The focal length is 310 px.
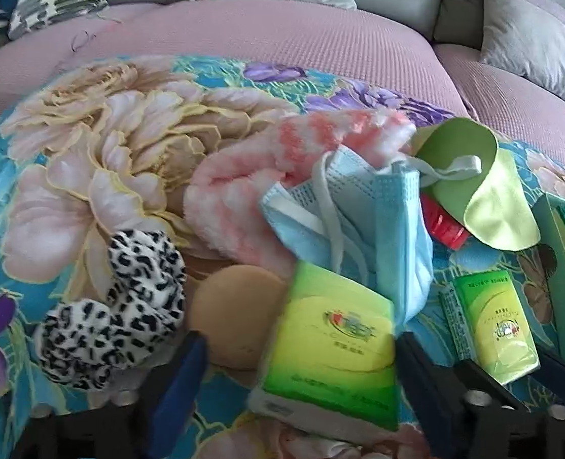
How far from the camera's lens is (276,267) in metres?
0.151

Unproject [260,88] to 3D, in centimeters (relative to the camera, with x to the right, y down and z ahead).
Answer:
(-2.2, -14.0, 28.7)

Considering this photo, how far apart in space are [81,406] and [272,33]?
50.2cm

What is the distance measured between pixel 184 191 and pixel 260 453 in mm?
157

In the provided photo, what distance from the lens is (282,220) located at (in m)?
0.137

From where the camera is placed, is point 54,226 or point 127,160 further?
point 127,160

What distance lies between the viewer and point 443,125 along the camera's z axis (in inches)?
5.22

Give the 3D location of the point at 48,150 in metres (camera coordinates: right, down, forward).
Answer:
(-0.204, -0.074, 0.210)

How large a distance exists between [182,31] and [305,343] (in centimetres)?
52.2

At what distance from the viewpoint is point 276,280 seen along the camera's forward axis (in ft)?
0.476

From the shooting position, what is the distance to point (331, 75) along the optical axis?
33.1 cm

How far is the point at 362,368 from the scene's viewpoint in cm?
8.9

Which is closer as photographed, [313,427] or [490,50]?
[313,427]

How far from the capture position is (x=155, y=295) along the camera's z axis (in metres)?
0.114

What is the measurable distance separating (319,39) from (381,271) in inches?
16.45

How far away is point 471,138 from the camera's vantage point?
122 mm

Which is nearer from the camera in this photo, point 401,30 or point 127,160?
point 127,160

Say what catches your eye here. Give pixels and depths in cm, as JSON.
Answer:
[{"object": "beige round puff", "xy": [233, 317], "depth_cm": 13.3}, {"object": "floral blanket", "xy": [45, 190], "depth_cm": 18.5}, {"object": "blue face mask", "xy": [380, 221], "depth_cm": 12.3}, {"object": "pink-white fluffy cloth", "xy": [248, 180], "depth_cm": 15.5}, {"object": "leopard-print plush", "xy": [121, 312], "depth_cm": 11.0}]
